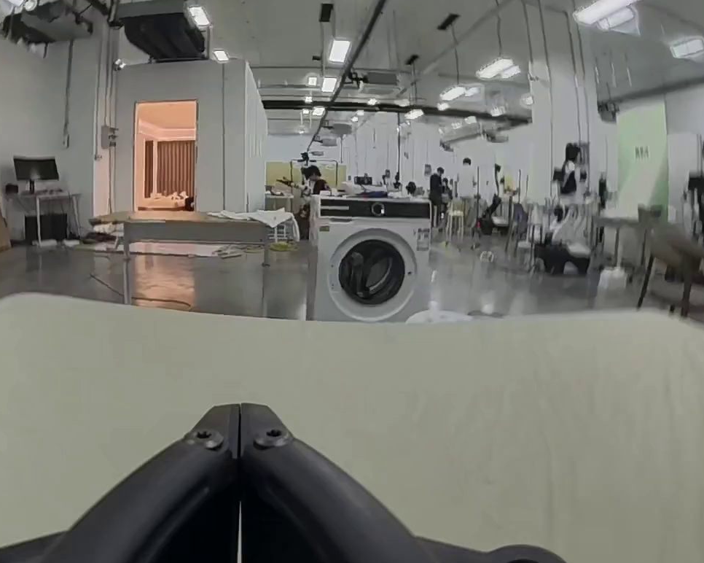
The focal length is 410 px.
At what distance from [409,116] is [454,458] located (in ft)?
26.548

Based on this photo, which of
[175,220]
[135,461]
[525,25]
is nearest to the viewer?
[135,461]

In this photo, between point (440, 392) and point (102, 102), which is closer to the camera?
point (440, 392)

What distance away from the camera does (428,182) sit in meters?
8.101

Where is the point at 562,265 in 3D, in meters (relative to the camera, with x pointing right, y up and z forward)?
(2.534, 0.115, 4.628)

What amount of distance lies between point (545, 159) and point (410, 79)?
3399 mm

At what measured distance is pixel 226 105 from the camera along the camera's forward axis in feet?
20.071

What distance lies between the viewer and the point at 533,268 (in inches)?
197.69

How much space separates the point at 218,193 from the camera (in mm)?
6408

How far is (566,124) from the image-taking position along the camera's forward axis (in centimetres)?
634.2

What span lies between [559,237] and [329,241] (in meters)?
3.795

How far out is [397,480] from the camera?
0.447m

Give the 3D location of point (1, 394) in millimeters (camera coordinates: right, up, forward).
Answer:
(-479, -183, 426)

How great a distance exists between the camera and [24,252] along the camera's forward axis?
394.5 cm

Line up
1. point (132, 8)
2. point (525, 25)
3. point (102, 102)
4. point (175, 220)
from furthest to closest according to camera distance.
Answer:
point (525, 25)
point (102, 102)
point (132, 8)
point (175, 220)

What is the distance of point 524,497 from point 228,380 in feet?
1.525

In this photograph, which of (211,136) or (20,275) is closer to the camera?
(20,275)

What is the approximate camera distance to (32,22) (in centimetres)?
362.6

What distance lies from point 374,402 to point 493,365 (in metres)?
0.293

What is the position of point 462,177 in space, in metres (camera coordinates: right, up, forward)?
(2.332, 2.035, 8.246)

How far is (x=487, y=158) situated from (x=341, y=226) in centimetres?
718.8

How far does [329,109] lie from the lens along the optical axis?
745.3cm
